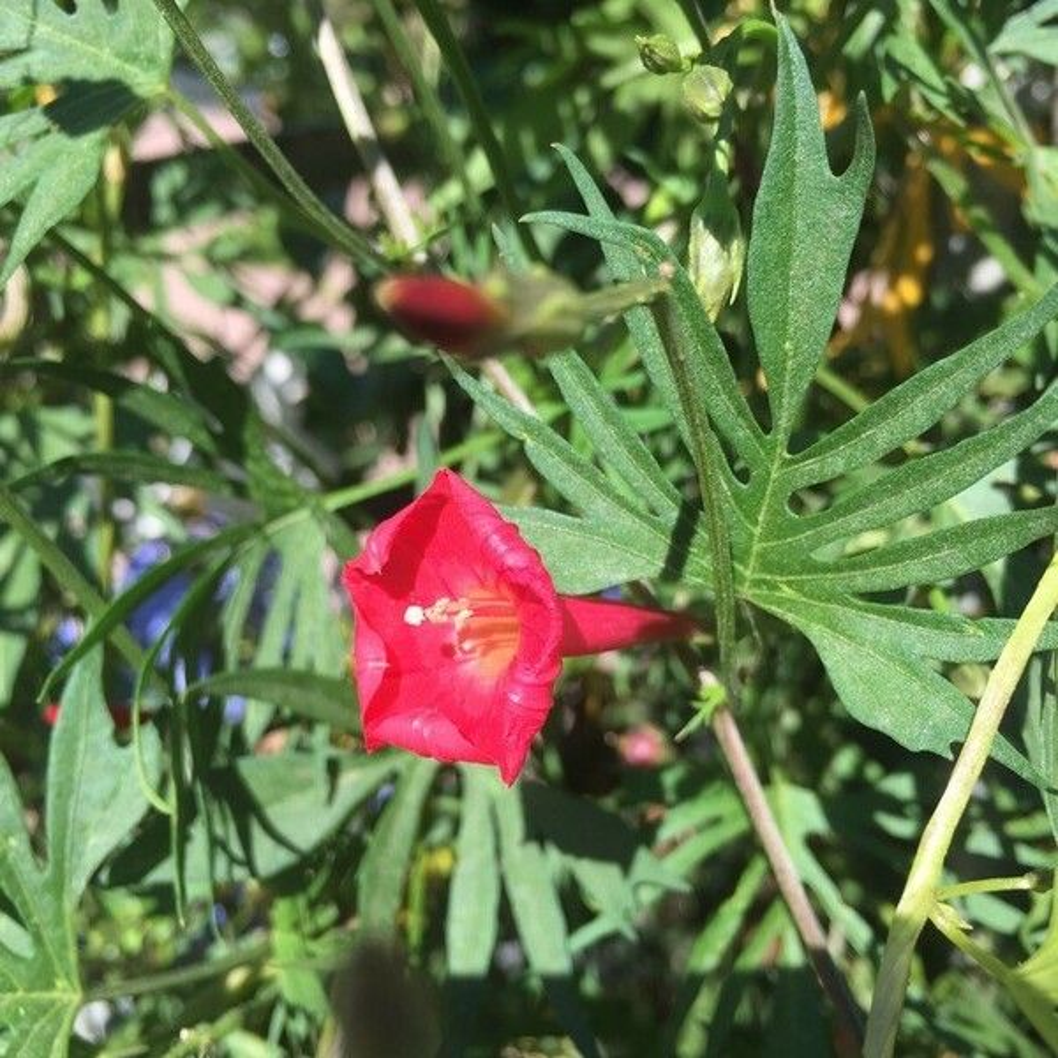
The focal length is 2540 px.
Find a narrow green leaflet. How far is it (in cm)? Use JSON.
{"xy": [799, 237], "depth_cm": 23.8}
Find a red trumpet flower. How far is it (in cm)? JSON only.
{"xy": [471, 630], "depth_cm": 27.3}
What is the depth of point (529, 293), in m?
0.181
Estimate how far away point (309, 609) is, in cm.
32.4
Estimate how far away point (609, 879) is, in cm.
30.9
